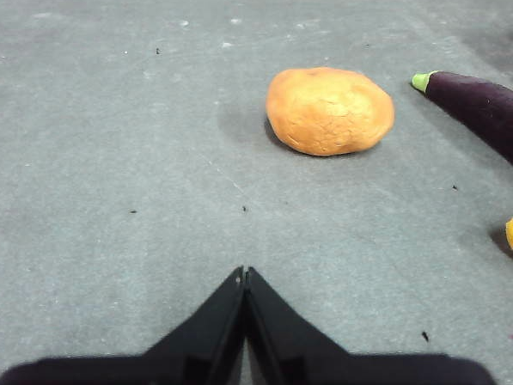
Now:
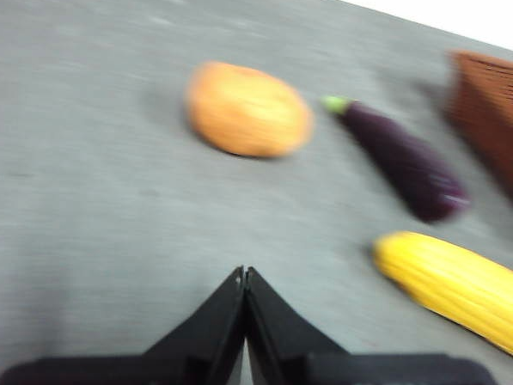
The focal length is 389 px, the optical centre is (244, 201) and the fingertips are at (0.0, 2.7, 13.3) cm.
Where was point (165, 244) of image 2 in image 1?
[266, 256]
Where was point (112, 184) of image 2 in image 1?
[208, 206]
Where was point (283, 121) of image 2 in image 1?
[366, 112]
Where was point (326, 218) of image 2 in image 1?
[432, 205]
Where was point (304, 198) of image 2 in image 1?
[404, 188]
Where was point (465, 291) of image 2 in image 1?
out of view
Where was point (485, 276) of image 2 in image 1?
out of view
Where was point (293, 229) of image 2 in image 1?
[397, 223]
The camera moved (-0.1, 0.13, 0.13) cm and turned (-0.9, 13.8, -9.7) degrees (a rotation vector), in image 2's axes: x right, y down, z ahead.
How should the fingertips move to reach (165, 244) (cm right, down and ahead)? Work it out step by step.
Same point in image 1: (266, 256)
Lens distortion: small
With the camera's turn undone = (266, 256) rotated by (0.9, -13.8, 9.7) degrees = (163, 246)
Disparity in x = 163 - 165 = -2 px, too small to triangulate
Depth: about 22.3 cm
Right of the camera = (x - centre x) * depth / focal length = (165 - 244) * 22.3 / 389 = -4.5 cm
Down from the camera = (y - centre y) * depth / focal length = (244 - 201) * 22.3 / 389 = 2.5 cm
From the fingertips = (right, down, depth) - fingertips = (-4.5, 2.5, 22.3) - (0.0, 2.7, 13.3) = (-4.5, -0.2, 9.0) cm
Would closing now pinch that exact spot? no
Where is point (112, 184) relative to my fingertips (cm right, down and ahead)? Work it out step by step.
Same point in image 1: (208, 206)
Lens distortion: small
With the camera's turn undone = (208, 206) rotated by (0.9, -13.8, 9.7) degrees = (110, 185)
Disparity in x = 110 - 112 = -2 px, too small to triangulate
Depth: about 24.3 cm
Right of the camera = (x - centre x) * depth / focal length = (112 - 244) * 24.3 / 389 = -8.2 cm
Down from the camera = (y - centre y) * depth / focal length = (184 - 201) * 24.3 / 389 = -1.1 cm
From the fingertips = (right, down, depth) - fingertips = (-8.2, -1.1, 24.3) - (0.0, 2.7, 13.3) = (-8.2, -3.8, 11.0) cm
Would closing now pinch that exact spot? no
